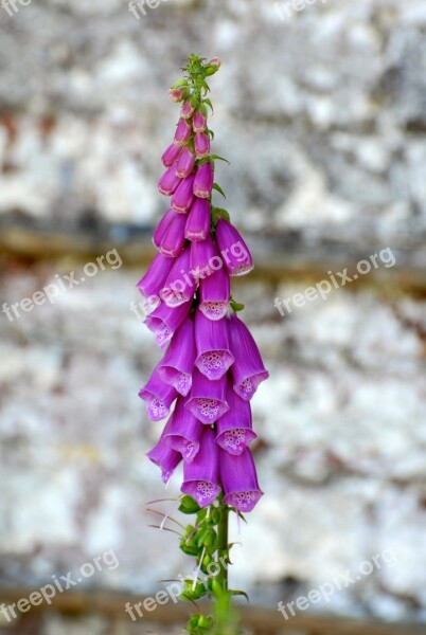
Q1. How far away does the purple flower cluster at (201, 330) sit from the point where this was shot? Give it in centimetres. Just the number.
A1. 74.3

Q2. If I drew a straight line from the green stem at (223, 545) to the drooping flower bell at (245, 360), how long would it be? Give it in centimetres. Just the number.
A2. 10.8

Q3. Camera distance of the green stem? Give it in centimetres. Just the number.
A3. 70.7

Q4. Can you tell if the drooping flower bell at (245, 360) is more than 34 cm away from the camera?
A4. Yes.

